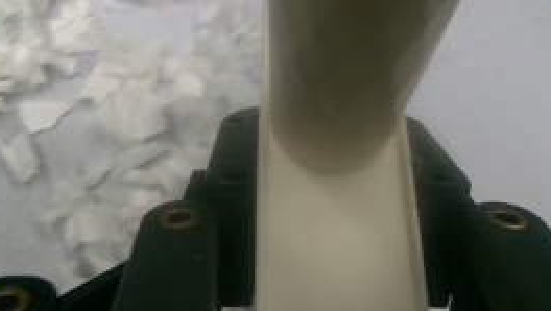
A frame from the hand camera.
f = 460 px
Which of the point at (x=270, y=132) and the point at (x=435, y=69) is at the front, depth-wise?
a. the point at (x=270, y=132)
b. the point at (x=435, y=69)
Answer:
a. the point at (x=270, y=132)
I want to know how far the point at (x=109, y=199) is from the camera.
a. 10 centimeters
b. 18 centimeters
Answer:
b. 18 centimeters
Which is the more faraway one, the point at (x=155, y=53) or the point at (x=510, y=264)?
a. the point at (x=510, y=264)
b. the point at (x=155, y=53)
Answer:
b. the point at (x=155, y=53)
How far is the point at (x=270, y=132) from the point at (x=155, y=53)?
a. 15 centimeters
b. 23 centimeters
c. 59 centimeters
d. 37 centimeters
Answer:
a. 15 centimeters
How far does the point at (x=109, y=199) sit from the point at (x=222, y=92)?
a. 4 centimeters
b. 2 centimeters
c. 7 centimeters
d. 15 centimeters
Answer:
c. 7 centimeters
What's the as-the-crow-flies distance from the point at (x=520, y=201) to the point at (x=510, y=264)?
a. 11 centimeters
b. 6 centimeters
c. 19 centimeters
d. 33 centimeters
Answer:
c. 19 centimeters
